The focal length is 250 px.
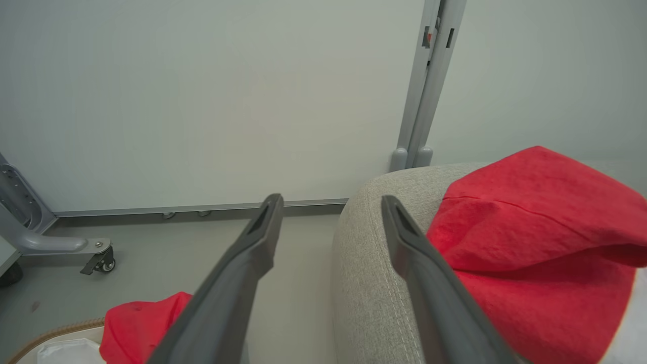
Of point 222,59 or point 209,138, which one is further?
point 209,138

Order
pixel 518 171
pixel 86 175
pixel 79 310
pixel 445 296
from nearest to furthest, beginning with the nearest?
pixel 445 296 → pixel 518 171 → pixel 79 310 → pixel 86 175

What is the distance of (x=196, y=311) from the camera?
0.197ft

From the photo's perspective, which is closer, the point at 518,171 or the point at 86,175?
the point at 518,171

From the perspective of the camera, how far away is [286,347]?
1.547 ft

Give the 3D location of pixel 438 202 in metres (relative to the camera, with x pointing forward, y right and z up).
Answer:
(0.286, 0.134, -0.025)

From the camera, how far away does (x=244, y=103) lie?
52.6 centimetres

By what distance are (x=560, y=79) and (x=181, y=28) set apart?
0.81 metres

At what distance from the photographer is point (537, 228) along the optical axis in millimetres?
151

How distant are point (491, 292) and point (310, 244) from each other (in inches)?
21.20

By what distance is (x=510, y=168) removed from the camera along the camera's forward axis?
21.6cm

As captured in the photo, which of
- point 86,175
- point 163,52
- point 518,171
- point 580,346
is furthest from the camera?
point 86,175

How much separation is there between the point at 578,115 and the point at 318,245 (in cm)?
75.6

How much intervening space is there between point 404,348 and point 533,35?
642 millimetres

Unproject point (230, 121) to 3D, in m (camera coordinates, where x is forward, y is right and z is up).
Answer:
(0.546, -0.205, 0.134)

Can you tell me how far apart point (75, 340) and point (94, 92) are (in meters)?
0.45

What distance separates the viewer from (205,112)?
530mm

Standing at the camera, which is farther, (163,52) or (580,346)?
(163,52)

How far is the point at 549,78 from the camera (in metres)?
0.54

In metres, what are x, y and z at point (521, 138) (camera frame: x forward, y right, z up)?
(0.638, 0.524, 0.114)

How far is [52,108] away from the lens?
0.49 meters

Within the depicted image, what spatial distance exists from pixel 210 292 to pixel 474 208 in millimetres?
191

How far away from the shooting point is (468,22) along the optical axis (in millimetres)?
469
